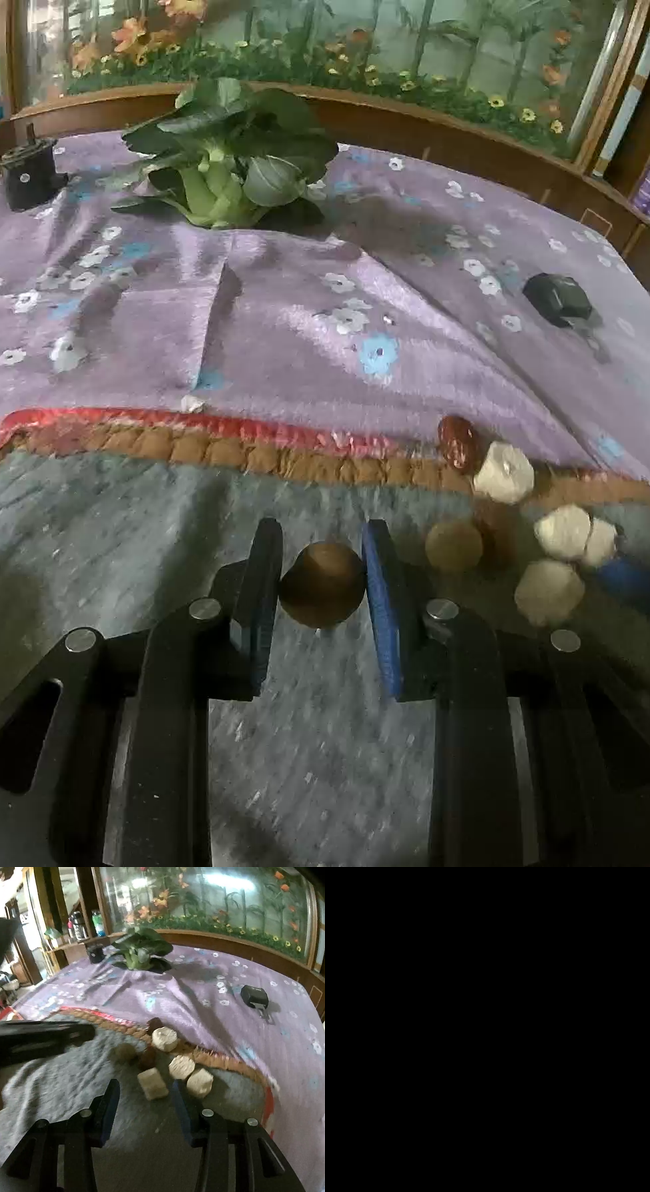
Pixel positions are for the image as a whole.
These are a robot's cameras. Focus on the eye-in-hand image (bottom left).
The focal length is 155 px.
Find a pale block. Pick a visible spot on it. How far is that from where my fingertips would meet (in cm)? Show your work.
Where the fingertips would meet: at (145, 1087), depth ≈ 12.9 cm
Pale block: at (153, 1084), depth ≈ 13.2 cm
Forward = object depth - fingertip depth = 13.2 - 12.9 = 0.3 cm
Right of the fingertips ≈ 0.7 cm
Down from the fingertips ≈ -0.2 cm
Total distance = √(forward² + right² + down²) = √(0.3² + 0.7² + (-0.2)²) = 0.8 cm
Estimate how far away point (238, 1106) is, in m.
0.12
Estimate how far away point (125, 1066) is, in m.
0.17
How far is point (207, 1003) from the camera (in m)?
0.24
